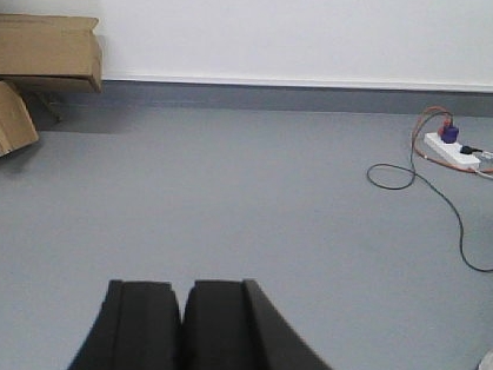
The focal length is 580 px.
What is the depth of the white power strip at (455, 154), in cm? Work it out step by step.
Actual span ≈ 21.3 cm
Opposite edges: (427, 133), (474, 169)
Span in the image = √((474 − 427)² + (169 − 133)²) = 59 px
Depth = focal length × actual span / span in the image = 580 × 21.3 / 59 = 209.4 cm
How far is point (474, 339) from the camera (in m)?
1.33
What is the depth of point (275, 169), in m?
1.93
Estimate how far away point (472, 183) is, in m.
1.89
